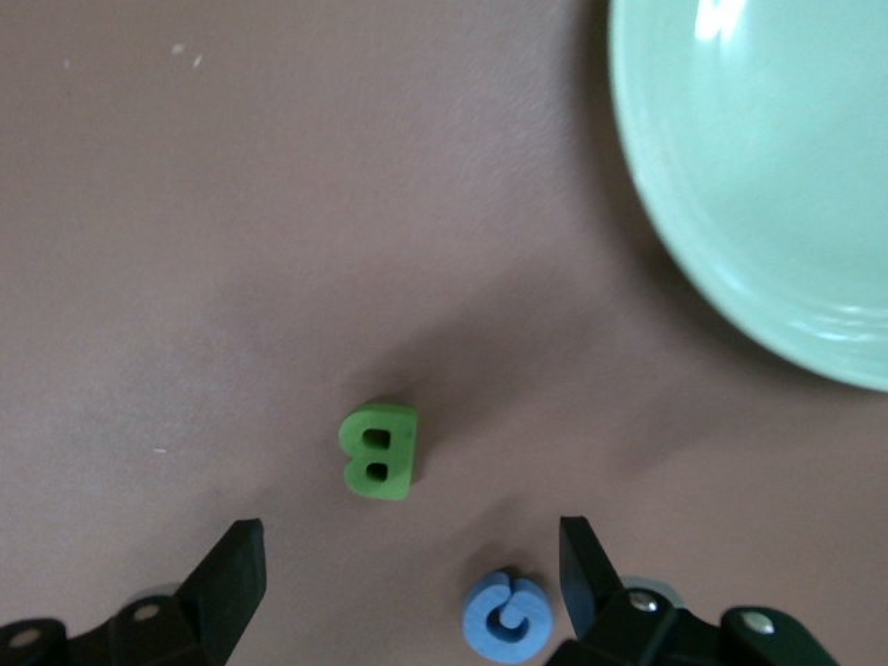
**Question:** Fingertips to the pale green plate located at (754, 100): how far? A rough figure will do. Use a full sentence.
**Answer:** Measured from the fingertips, the pale green plate is 165 mm away.

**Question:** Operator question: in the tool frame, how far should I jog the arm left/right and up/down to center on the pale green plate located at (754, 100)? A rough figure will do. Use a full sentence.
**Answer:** The in-plane displacement from the gripper axis to the pale green plate located at (754, 100) amounts to 102 mm to the right and 129 mm up.

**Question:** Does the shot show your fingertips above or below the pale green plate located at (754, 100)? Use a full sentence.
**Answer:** In the shot, the fingertips are below the pale green plate located at (754, 100).

